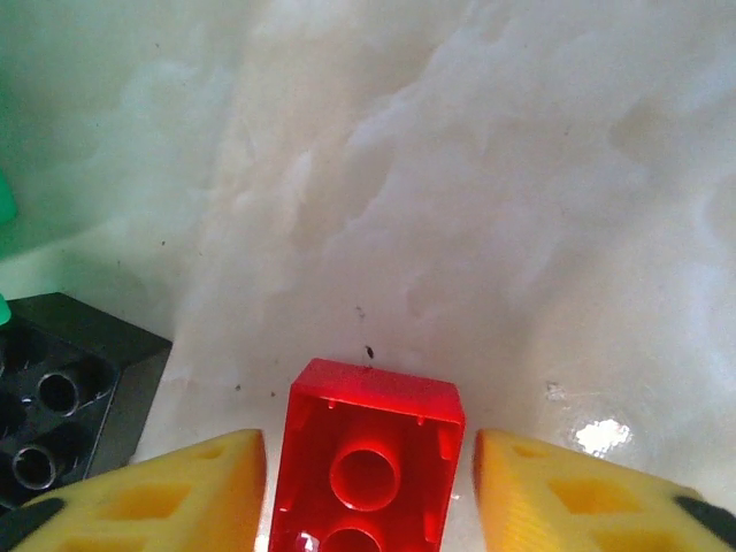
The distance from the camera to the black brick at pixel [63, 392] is nine centimetres.
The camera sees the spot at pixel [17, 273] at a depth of eleven centimetres.
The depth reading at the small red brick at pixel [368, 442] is eight centimetres.
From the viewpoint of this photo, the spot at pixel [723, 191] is nine centimetres away.
